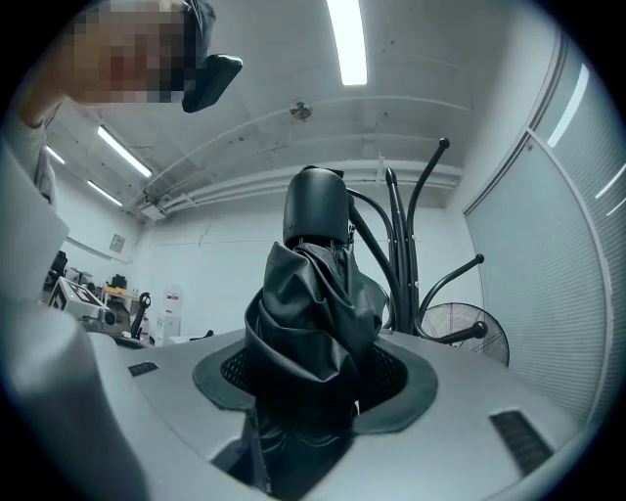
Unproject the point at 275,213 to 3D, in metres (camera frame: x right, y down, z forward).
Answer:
(-0.560, -0.535, 2.041)

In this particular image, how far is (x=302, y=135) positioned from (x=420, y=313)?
7.839 feet

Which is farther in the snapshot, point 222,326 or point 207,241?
point 207,241

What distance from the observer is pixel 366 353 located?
0.244 ft

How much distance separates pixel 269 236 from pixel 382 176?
153.7 cm

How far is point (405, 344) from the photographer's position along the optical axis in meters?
0.07

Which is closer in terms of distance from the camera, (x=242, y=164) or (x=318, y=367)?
(x=318, y=367)

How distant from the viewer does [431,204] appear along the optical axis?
1606 mm

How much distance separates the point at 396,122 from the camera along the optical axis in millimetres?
1440

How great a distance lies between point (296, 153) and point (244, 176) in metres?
0.84

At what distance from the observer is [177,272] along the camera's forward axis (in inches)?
81.49

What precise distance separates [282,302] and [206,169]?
3153 millimetres

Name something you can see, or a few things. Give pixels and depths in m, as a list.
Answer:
- folded black umbrella (311,318): 0.071 m
- coat stand (397,255): 0.259 m

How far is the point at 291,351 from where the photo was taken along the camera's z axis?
68 mm

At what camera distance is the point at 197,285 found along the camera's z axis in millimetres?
1864

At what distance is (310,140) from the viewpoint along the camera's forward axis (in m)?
1.66

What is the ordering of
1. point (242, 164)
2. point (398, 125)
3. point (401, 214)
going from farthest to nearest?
point (242, 164)
point (398, 125)
point (401, 214)

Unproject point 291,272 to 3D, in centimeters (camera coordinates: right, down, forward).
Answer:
(-1.2, 1.1, 7.8)
